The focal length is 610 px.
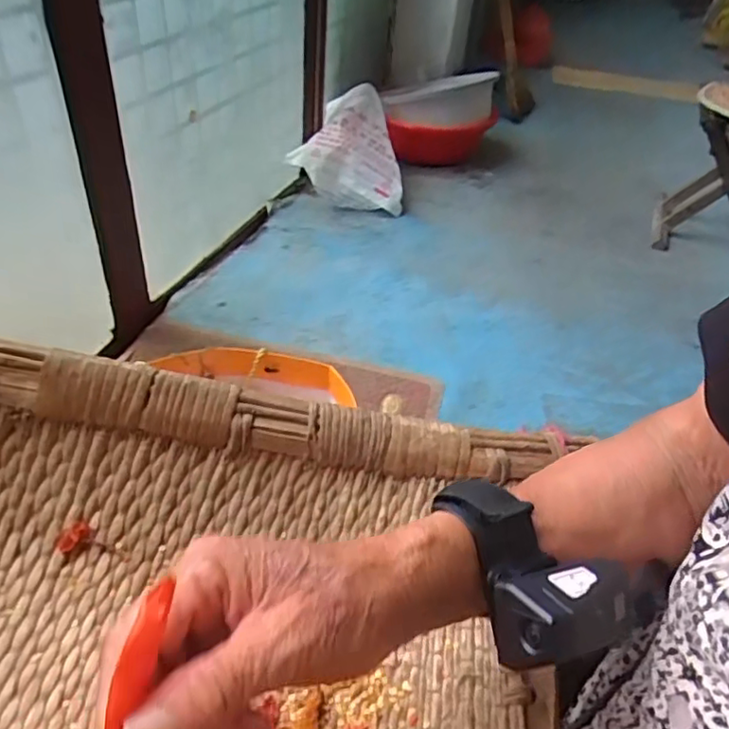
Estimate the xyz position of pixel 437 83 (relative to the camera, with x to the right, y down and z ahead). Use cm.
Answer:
(18.7, -71.4, 156.3)

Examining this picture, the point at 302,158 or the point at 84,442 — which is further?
the point at 302,158

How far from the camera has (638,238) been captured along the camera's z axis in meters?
1.608

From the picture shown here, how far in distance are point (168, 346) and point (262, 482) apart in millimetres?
862

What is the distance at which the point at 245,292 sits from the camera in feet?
4.402

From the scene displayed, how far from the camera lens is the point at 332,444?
396 millimetres

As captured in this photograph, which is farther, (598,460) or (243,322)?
(243,322)

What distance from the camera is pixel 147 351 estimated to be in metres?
1.182

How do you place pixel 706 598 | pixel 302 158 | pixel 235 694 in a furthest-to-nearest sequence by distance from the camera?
pixel 302 158, pixel 706 598, pixel 235 694

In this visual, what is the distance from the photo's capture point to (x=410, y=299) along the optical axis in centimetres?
129.4

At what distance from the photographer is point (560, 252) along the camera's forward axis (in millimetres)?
1504

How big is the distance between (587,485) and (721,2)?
7.328 feet

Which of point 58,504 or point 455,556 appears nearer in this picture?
point 455,556

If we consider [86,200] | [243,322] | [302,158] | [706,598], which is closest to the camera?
[706,598]

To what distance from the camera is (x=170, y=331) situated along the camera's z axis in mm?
1225

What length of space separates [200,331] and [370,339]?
34.4 centimetres

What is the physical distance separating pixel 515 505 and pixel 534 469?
0.150 meters

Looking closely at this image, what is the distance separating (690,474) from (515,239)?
1.273 meters

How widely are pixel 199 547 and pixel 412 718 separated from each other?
0.164 metres

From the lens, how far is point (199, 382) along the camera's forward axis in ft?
1.291

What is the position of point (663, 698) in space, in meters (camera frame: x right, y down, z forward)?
(0.124, 0.138, 0.255)

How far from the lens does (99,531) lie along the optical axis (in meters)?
0.376

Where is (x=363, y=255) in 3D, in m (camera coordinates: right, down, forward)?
(-0.003, -0.254, 1.430)
